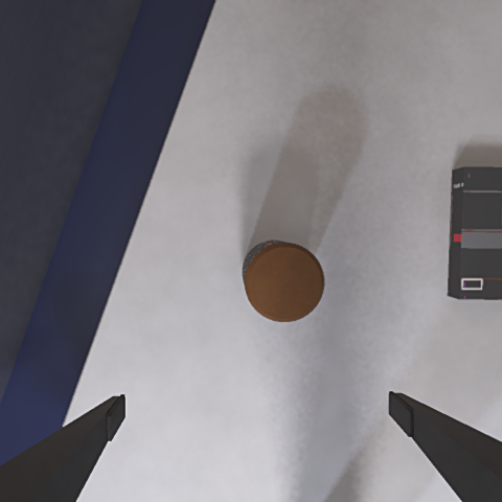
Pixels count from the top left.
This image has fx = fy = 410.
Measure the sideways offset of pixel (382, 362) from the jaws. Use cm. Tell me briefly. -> 16.9 cm right to line up with pixel (382, 362).
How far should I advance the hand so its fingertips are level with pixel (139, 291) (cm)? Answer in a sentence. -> That'd be 32.1 cm.
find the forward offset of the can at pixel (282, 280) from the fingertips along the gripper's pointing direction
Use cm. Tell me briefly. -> 21.0 cm more.
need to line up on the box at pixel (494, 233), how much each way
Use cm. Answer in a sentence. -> I'd say 28.2 cm right and 6.9 cm up.
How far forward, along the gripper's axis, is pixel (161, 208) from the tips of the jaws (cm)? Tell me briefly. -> Approximately 32.0 cm.
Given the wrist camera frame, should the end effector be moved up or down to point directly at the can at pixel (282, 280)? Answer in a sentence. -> Head up to aim at the can at pixel (282, 280).
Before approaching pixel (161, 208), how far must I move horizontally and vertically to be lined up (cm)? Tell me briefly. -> Approximately 9.2 cm left and 9.8 cm up.
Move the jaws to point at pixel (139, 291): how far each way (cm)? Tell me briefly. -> 11.9 cm left and 0.1 cm up, then it's aligned.
